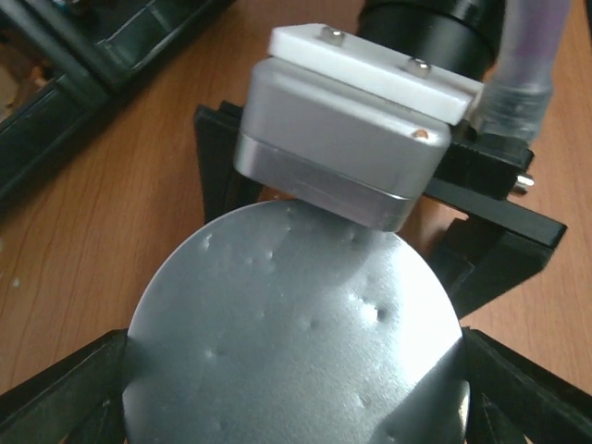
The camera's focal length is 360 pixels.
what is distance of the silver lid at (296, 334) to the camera ~3.3 in
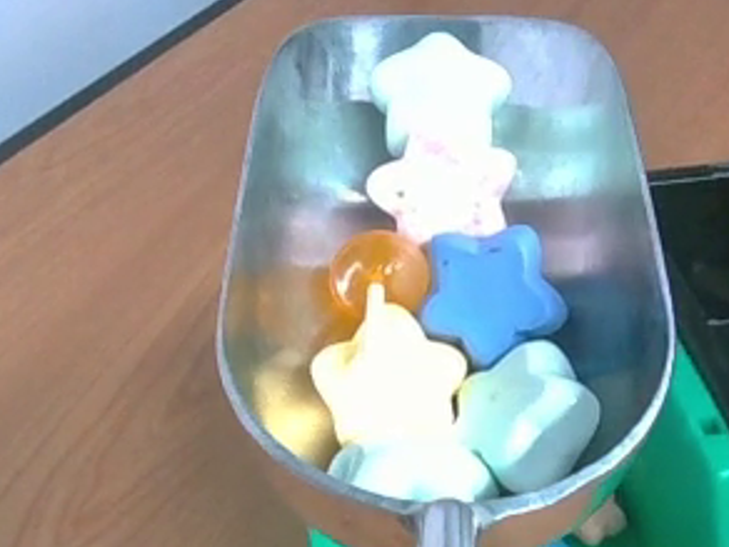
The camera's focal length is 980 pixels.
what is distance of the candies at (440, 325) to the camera ~5.7 in
